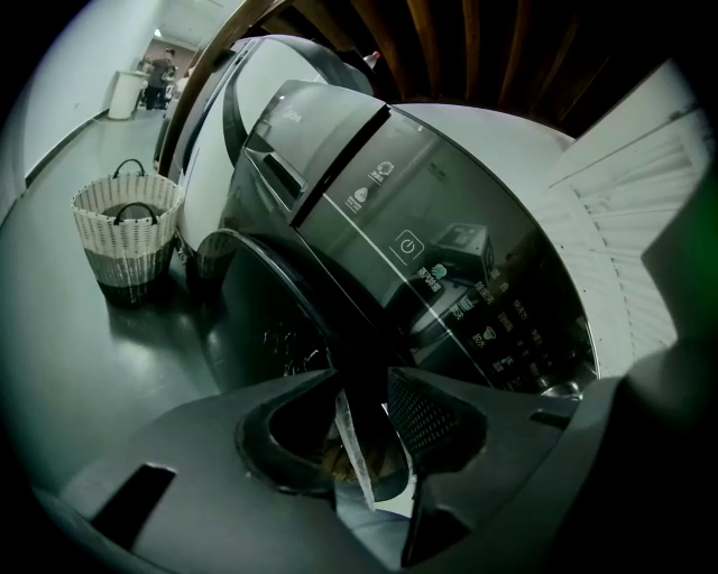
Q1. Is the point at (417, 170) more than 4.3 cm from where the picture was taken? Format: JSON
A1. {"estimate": true}

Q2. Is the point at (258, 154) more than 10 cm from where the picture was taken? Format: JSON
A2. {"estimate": true}

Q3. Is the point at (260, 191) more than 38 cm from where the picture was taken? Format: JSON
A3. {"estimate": false}

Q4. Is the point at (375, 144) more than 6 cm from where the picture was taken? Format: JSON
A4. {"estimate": true}

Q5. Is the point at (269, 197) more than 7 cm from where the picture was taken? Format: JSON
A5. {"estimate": true}

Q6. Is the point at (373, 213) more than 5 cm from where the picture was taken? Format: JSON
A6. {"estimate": true}

